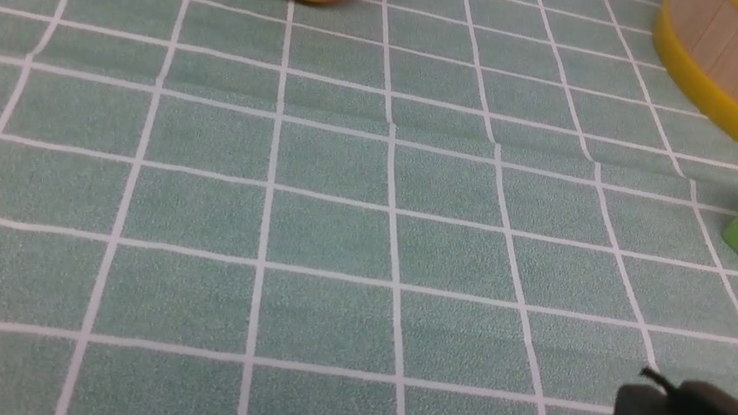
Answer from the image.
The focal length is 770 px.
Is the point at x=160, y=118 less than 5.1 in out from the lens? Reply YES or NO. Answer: NO
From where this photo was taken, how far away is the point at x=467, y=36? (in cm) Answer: Maybe 40.8 cm.
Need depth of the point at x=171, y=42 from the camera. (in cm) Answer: Depth: 33.5 cm.
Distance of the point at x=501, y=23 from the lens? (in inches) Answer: About 16.9 in from the camera.
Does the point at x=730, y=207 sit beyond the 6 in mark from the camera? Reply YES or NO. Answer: YES
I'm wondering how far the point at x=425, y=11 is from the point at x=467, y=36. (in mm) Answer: 27 mm
